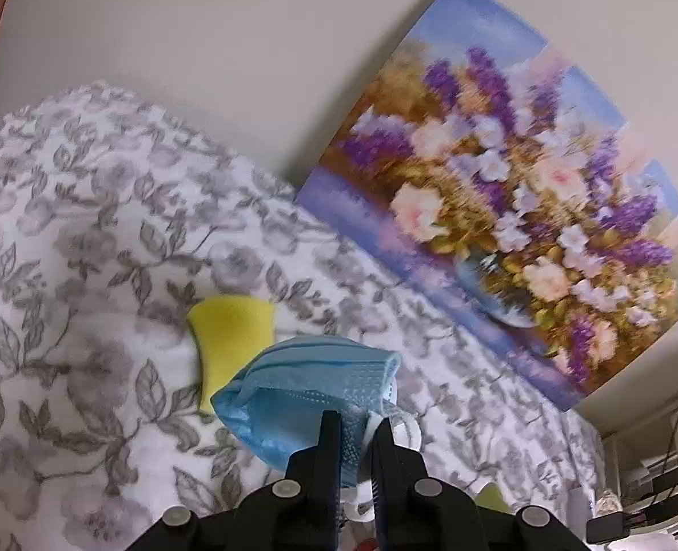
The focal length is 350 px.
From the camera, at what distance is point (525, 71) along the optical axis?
0.336m

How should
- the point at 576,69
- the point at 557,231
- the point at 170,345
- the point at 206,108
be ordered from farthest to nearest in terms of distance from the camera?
1. the point at 206,108
2. the point at 557,231
3. the point at 576,69
4. the point at 170,345

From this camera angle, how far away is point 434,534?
0.057 meters

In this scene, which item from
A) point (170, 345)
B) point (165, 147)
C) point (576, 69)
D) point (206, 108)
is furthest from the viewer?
point (206, 108)

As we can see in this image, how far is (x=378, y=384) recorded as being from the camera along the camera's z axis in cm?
10.6

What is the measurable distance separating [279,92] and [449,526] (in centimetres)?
55.5

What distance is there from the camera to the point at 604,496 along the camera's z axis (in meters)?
0.397

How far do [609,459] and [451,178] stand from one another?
716mm

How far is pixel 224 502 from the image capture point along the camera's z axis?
21.6 centimetres

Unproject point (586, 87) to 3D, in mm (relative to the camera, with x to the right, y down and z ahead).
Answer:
(302, -254, 316)

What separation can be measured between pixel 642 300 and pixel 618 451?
44.0 centimetres

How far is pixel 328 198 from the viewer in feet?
1.602

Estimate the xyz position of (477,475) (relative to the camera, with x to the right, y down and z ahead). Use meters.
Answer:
(0.165, 0.231, 0.343)

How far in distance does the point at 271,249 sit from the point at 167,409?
0.230 meters

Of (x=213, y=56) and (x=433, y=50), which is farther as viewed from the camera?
(x=213, y=56)

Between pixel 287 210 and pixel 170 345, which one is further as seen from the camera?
pixel 287 210

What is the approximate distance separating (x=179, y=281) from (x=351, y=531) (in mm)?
286

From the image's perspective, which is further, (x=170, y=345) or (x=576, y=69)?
(x=576, y=69)

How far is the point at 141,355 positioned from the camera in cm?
25.9

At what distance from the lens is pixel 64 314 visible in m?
0.241

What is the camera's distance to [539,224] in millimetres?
413

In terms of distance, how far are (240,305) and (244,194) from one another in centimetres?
22.5

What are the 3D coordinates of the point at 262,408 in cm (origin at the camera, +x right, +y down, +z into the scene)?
(-2.7, 4.5, 11.2)
